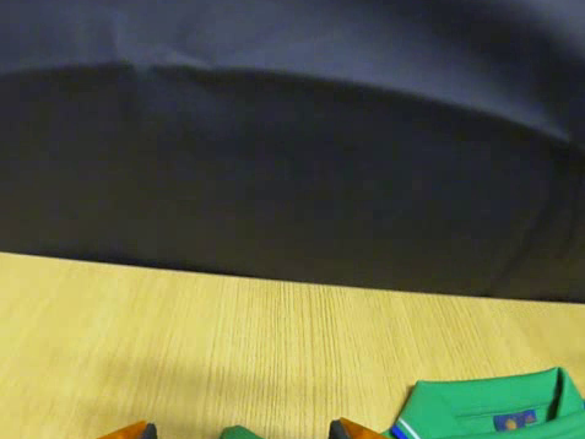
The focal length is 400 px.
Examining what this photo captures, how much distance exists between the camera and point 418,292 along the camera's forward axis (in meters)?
0.34

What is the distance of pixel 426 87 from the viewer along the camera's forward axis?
22.7 cm

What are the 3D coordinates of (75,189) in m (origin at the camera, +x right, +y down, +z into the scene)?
(-0.157, -0.030, 0.257)

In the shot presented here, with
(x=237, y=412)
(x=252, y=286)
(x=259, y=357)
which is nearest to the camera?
(x=237, y=412)

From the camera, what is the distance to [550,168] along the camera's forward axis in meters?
0.26

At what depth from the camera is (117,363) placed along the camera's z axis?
217mm

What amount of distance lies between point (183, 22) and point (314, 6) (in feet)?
0.25

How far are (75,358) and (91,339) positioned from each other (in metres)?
0.02

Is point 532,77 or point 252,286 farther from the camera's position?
point 252,286

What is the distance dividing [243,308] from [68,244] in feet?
0.52

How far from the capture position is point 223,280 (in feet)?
1.00

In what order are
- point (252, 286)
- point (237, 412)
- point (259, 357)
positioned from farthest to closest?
point (252, 286)
point (259, 357)
point (237, 412)

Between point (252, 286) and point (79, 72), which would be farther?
point (252, 286)

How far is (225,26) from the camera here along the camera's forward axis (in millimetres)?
205

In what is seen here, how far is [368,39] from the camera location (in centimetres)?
21.1

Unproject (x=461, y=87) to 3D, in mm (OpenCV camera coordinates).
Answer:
(110, -100, 226)

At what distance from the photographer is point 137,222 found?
27.7 cm

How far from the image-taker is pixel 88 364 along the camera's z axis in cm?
21.0

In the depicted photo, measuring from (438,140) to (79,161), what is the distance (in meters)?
0.25

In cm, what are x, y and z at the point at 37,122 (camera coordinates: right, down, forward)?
(-17.2, -8.4, 22.4)

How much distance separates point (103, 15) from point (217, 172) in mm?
144

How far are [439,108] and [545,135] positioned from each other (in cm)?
9.3

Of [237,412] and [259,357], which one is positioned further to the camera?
[259,357]
